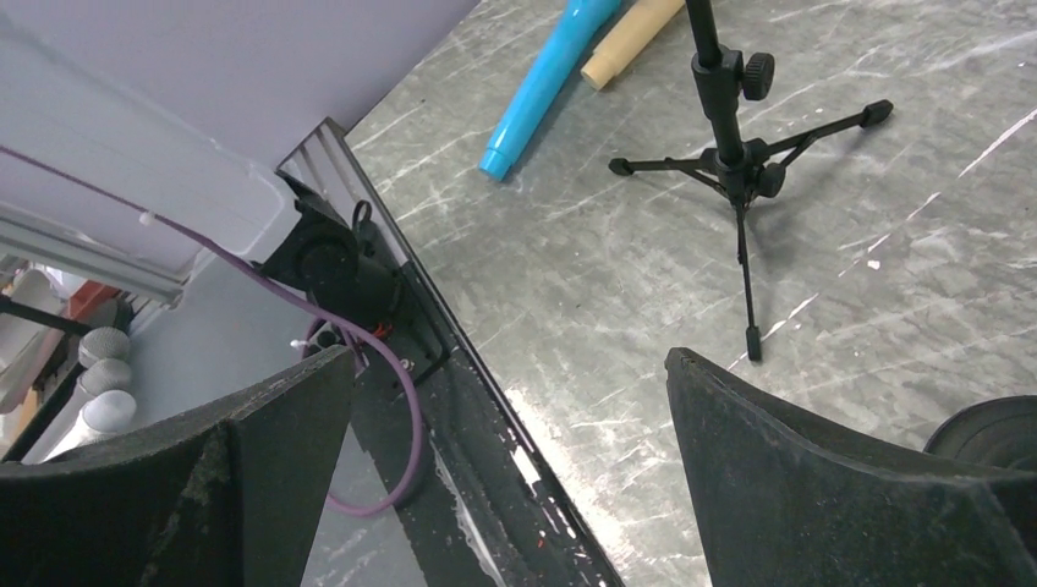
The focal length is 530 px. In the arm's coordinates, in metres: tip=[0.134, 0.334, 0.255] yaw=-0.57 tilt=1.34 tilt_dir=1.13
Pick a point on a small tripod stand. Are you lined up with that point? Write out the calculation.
Small tripod stand: pixel (750, 177)
Going straight down, the gripper lands at: (689, 460)
Offset right in the picture ≈ 0.070 m
Offset up in the picture ≈ 0.159 m
Picture right, in the arm's axes = (cos(yaw), sin(yaw)) = (cos(-0.57), sin(-0.57)) = (0.842, -0.540)
Picture up, in the arm's axes = (-sin(yaw), cos(yaw)) = (0.540, 0.842)
Move = offset right × picture right + offset up × picture up = 0.070 × (0.842, -0.540) + 0.159 × (0.540, 0.842) = (0.145, 0.096) m
New position = tip + move = (0.134, 0.334) + (0.145, 0.096) = (0.279, 0.430) m
Distance to move = √(0.145² + 0.096²) = 0.174 m
Lined up (within 0.02 m)? 0.174 ≥ 0.02, so no
